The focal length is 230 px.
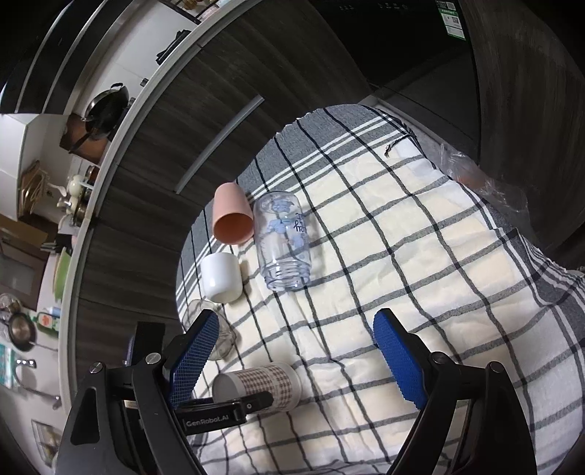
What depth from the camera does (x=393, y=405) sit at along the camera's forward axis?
6.98 inches

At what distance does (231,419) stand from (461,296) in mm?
234

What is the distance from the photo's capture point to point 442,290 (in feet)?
0.62

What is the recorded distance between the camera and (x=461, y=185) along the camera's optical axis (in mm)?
201

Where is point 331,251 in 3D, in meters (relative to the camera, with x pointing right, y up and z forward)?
(0.045, -0.002, 0.286)

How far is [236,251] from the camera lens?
40.3 centimetres

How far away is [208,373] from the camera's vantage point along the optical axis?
35.6cm

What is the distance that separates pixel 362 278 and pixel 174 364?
0.720 ft

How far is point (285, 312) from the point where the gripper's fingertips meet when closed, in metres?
0.18

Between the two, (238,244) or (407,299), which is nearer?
(407,299)

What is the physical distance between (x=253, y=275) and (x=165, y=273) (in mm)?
986

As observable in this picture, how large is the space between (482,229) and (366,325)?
0.546 ft

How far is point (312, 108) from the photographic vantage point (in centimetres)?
83.6

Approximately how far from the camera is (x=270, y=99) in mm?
752

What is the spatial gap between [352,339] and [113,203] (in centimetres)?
116.7

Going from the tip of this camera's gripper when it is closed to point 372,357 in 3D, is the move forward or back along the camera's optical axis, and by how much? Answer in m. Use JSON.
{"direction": "forward", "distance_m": 0.081}

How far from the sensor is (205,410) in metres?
0.13

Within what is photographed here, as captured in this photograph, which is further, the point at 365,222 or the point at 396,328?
the point at 365,222

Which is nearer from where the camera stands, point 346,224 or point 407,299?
point 407,299

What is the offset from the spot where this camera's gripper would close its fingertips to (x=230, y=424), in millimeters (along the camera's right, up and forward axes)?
(-52, -99, 3)

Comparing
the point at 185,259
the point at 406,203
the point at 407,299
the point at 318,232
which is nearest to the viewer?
the point at 407,299

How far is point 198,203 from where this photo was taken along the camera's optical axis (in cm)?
104.6

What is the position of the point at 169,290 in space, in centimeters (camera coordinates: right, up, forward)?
(-67.5, -21.5, 105.5)

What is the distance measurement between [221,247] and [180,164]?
25.76 inches

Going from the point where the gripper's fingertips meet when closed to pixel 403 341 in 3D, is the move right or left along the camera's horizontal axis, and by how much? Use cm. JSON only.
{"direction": "right", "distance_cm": 4.4}

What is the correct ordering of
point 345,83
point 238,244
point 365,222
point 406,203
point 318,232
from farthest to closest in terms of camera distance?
point 345,83
point 238,244
point 318,232
point 365,222
point 406,203

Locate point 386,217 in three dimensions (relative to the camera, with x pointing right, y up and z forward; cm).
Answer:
(10.9, 4.0, 25.3)
